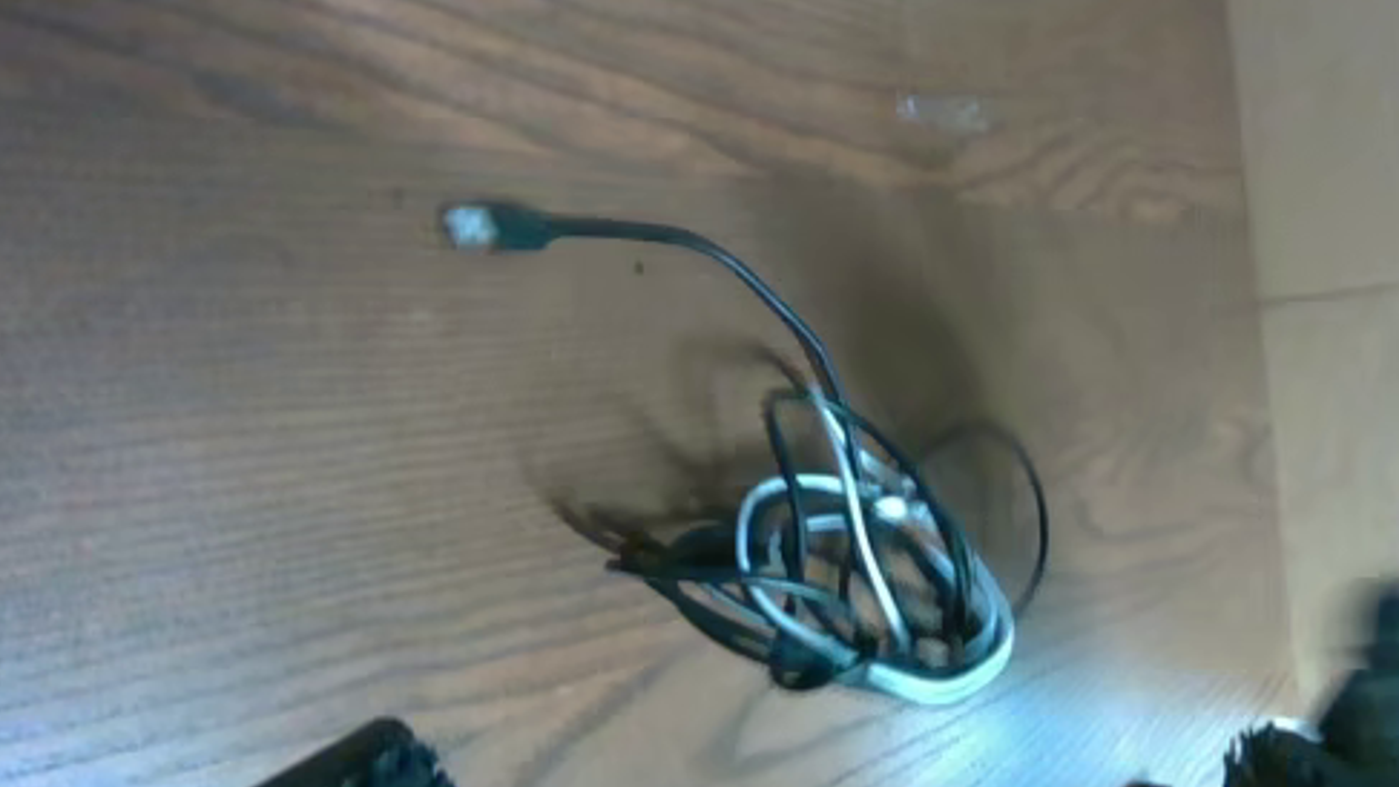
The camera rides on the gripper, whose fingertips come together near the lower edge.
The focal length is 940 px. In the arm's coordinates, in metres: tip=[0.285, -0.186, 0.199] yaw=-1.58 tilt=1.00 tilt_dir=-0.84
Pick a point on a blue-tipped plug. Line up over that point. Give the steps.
Blue-tipped plug: pixel (492, 225)
Going straight down, the gripper lands at: (192, 662)
Offset right in the picture ≈ 0.068 m
Offset up in the picture ≈ 0.135 m
Picture right, in the arm's axes = (cos(yaw), sin(yaw)) = (cos(-1.58), sin(-1.58)) = (-0.009, -1.000)
Picture up, in the arm's axes = (-sin(yaw), cos(yaw)) = (1.000, -0.009)
Move = offset right × picture right + offset up × picture up = 0.068 × (-0.009, -1.000) + 0.135 × (1.000, -0.009) = (0.134, -0.069) m
Target = tip + move = (0.285, -0.186) + (0.134, -0.069) = (0.419, -0.255) m
Distance to move = √(0.134² + (-0.069)²) = 0.151 m
Lined up already (within 0.02 m)? 0.151 ≥ 0.02, so no
